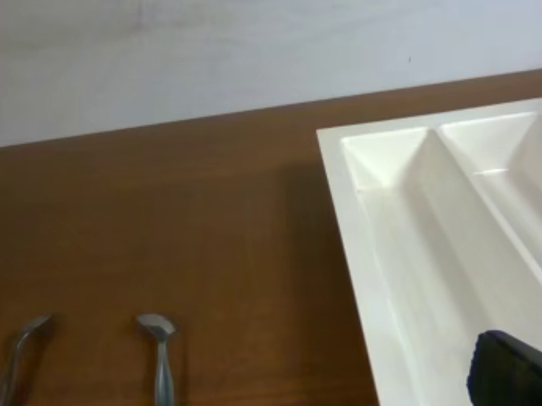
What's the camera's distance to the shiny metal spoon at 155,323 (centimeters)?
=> 33.3 cm
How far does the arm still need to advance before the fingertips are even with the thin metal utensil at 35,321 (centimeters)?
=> 20.6 cm
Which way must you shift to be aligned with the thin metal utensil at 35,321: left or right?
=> Left
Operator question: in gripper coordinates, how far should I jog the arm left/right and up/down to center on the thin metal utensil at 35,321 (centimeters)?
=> 13.7 cm to the left, then 17.4 cm down
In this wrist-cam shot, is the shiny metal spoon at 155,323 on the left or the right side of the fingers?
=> Left
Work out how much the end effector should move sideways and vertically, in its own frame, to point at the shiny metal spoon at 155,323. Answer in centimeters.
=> 5.0 cm to the left, then 15.8 cm down
